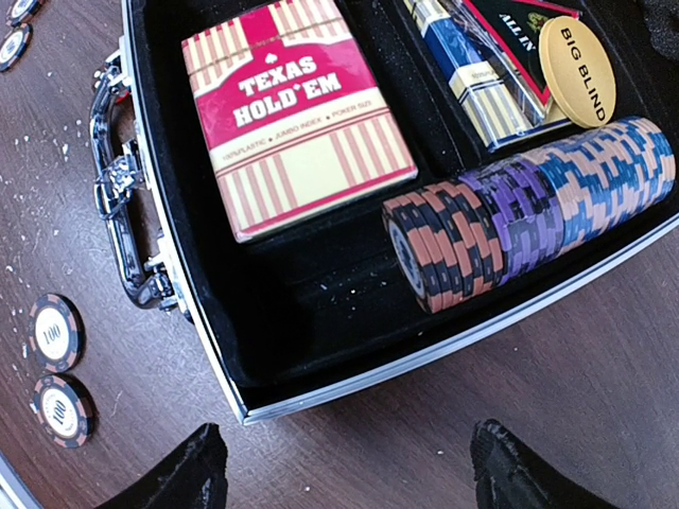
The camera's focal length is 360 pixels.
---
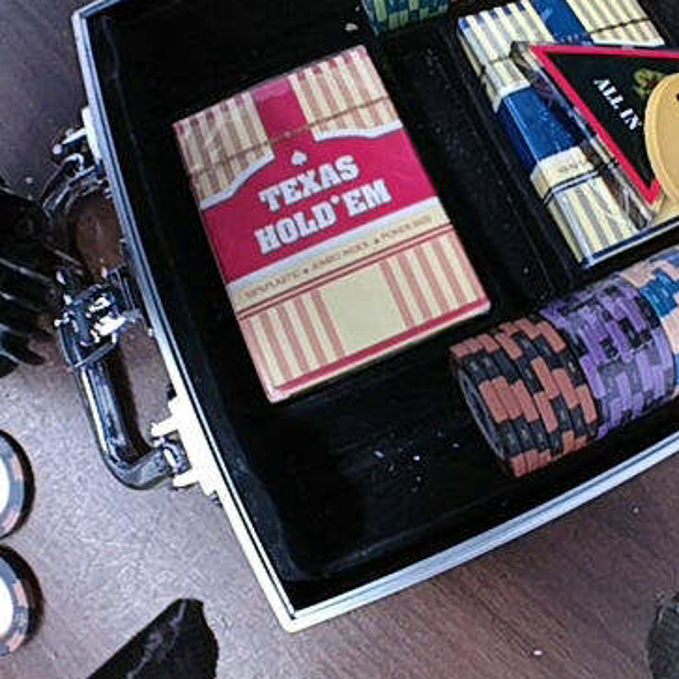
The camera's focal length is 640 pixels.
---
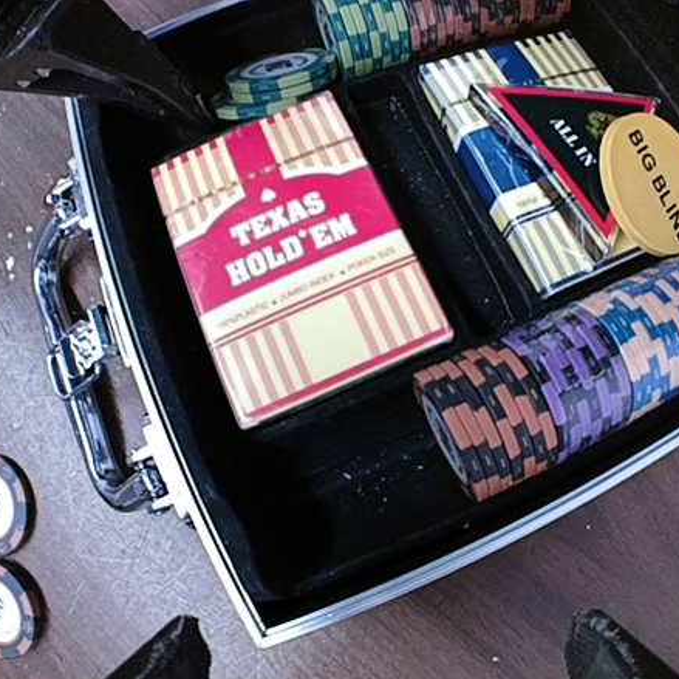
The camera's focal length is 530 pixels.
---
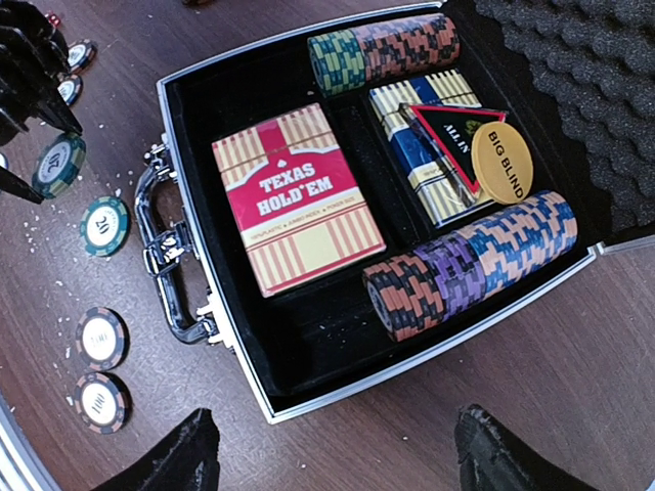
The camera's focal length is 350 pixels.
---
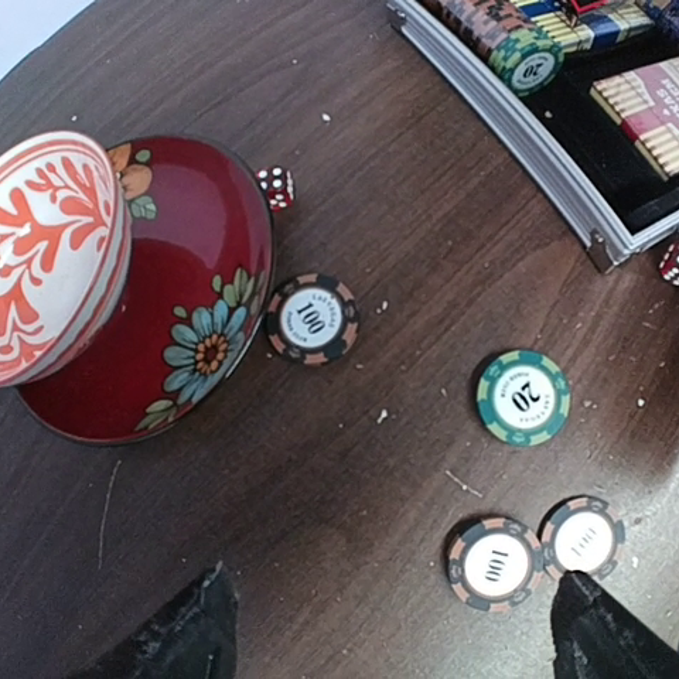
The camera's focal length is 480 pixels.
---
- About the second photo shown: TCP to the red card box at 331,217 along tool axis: 107 millimeters
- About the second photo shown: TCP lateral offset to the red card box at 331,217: left 28 millimeters
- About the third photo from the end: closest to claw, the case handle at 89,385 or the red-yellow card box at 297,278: the red-yellow card box
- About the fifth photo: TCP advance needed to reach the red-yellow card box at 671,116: 174 millimeters
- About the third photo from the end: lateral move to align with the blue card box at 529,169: right 44 millimeters
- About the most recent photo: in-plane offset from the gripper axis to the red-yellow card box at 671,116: right 148 millimeters; up 119 millimeters
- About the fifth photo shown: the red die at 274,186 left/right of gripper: left
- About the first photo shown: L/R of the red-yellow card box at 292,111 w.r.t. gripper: left
